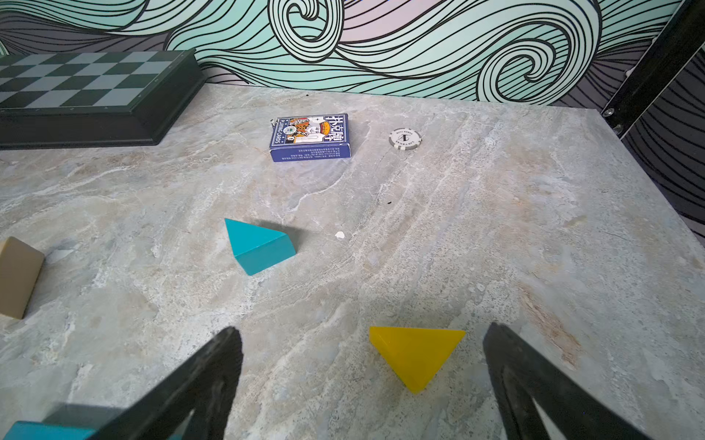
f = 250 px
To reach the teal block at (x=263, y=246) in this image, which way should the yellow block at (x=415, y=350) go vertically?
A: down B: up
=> B
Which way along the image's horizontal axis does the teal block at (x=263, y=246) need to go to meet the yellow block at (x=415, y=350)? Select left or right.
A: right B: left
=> A
